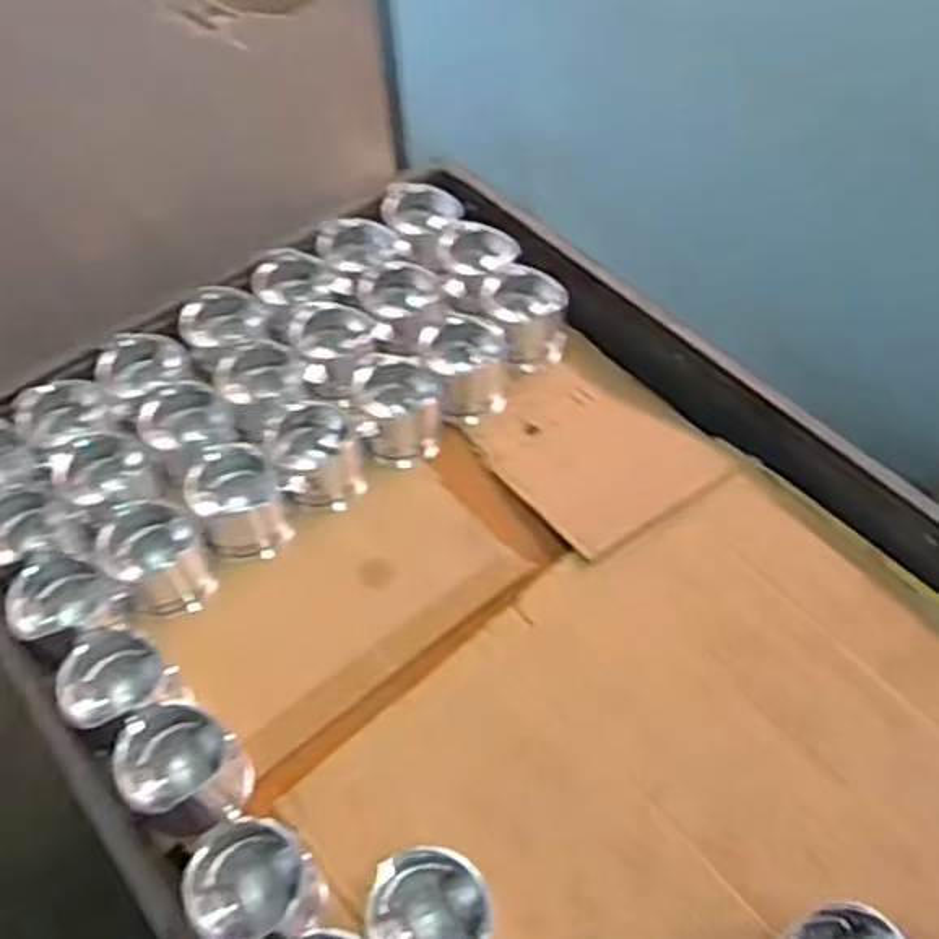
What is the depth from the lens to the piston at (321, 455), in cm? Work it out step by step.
Edge pixels: (314, 400), (314, 507)
Physical size parallel to the image plane ≈ 11.1 cm
Size in the image = 507 - 400 = 107 px
Focal length ≈ 940 px
Depth = focal length * physical size / size in the image = 940 * 11.1 / 107 = 97.5 cm
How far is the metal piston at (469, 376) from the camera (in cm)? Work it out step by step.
Edge pixels: (464, 315), (464, 425)
Physical size parallel to the image plane ≈ 12.1 cm
Size in the image = 425 - 315 = 110 px
Depth = focal length * physical size / size in the image = 940 * 12.1 / 110 = 103.4 cm
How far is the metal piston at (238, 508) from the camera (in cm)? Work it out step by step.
Edge pixels: (206, 447), (269, 558)
Physical size parallel to the image plane ≈ 12.8 cm
Size in the image = sqrt((269 - 206)^2 + (558 - 447)^2) = 128 px
Depth = focal length * physical size / size in the image = 940 * 12.8 / 128 = 94.0 cm
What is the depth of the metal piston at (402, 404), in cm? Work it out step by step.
Edge pixels: (398, 356), (398, 468)
Physical size parallel to the image plane ≈ 12.0 cm
Size in the image = 468 - 356 = 112 px
Depth = focal length * physical size / size in the image = 940 * 12.0 / 112 = 100.7 cm
